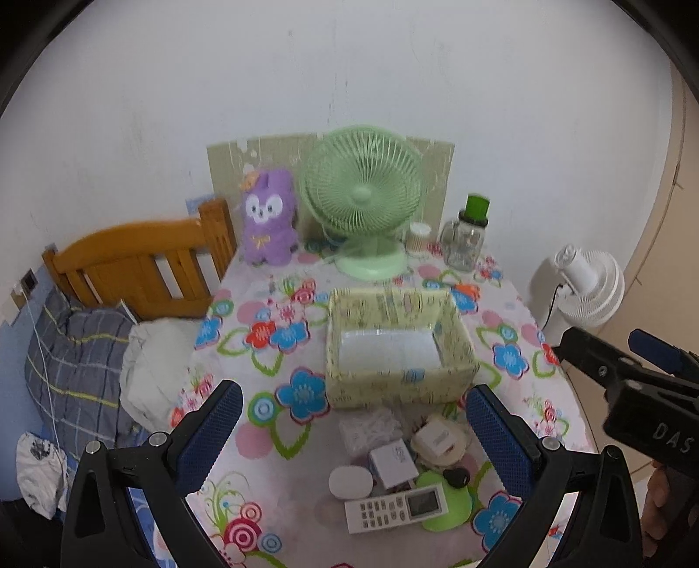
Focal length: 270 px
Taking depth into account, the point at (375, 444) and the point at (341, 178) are 394 mm apart.
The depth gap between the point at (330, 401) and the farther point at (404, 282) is 236 mm.
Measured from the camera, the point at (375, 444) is 320 mm away.
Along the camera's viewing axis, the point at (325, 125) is 497 mm out.
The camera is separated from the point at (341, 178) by 393 mm.
